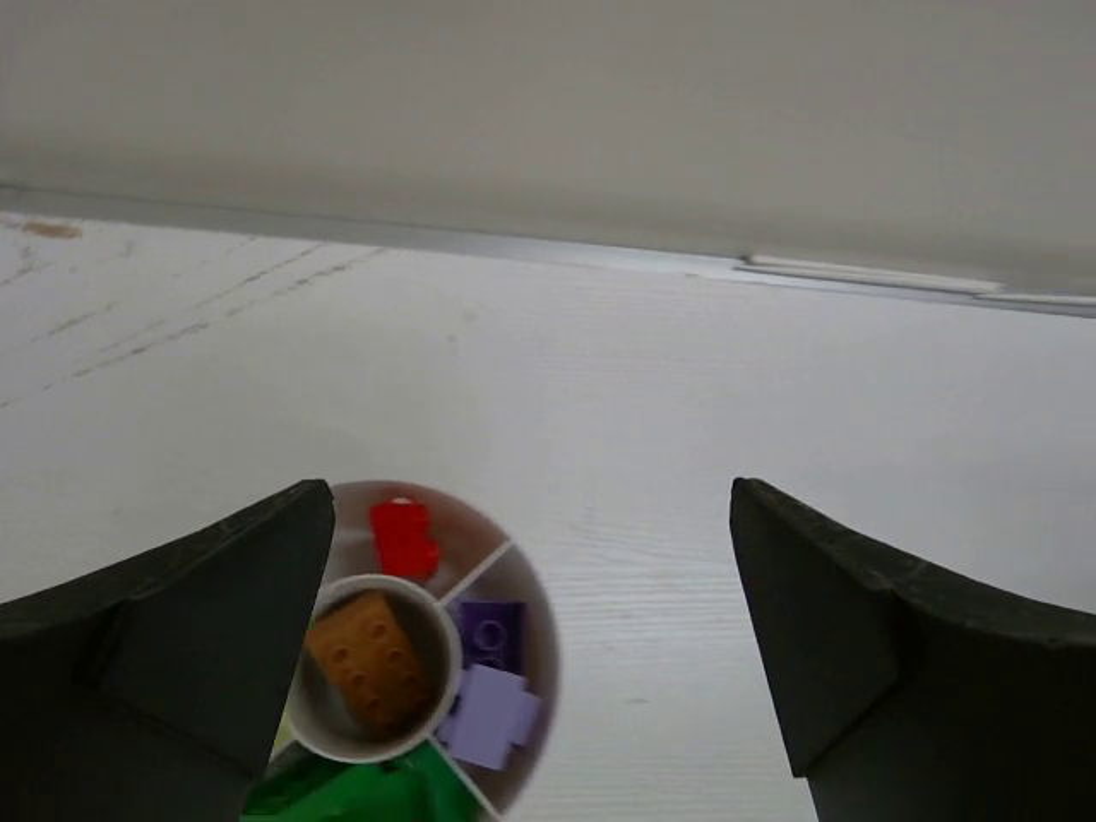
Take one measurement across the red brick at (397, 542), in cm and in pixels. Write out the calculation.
Physical size ~ 2.3 cm
Endpoints: (376, 549), (430, 533)
Size in the image = sqrt((430 - 376)**2 + (549 - 533)**2) = 56 px
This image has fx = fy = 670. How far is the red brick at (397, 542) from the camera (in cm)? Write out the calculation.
Depth = focal length * physical size / size in the image = 670 * 2.3 / 56 = 27.5 cm
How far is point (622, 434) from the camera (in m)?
0.413
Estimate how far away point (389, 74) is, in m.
0.355
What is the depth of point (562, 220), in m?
0.474
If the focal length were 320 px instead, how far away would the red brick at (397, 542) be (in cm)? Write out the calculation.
Depth = focal length * physical size / size in the image = 320 * 2.3 / 56 = 13.1 cm
